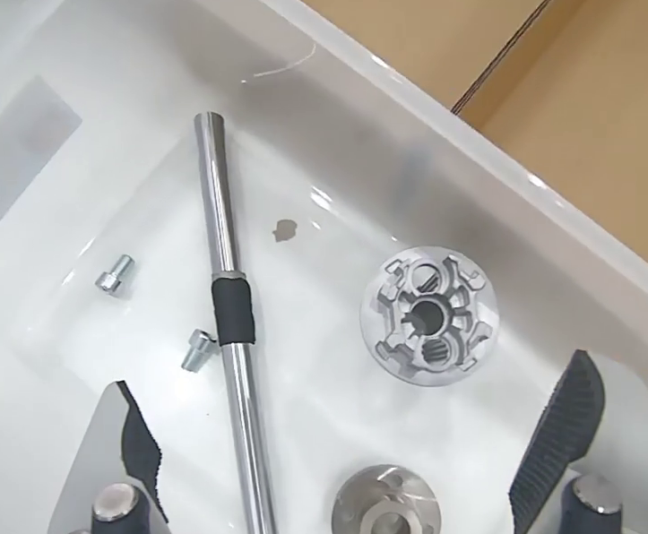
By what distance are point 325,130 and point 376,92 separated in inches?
1.80

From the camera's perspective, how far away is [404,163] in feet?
0.613

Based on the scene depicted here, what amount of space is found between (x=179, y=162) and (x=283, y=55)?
10.1 cm

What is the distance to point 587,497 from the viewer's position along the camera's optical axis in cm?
6.5

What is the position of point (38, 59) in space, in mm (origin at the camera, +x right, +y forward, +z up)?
(-101, 167, 73)

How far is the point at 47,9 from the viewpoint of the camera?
0.536ft

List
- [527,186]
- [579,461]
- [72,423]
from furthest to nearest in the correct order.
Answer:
[72,423] > [527,186] > [579,461]

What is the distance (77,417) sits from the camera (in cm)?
22.4

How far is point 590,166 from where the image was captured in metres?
0.249

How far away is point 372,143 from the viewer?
0.621 feet

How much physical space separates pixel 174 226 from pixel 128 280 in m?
0.038

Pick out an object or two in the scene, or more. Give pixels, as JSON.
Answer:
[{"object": "black band", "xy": [231, 310]}]

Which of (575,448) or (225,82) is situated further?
(225,82)

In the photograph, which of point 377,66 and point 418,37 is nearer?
point 377,66

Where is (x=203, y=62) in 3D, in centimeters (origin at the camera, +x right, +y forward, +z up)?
(-5.7, 22.5, 9.6)

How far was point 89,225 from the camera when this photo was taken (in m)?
0.248

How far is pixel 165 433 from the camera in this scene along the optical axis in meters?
0.222

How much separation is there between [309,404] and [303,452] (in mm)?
25
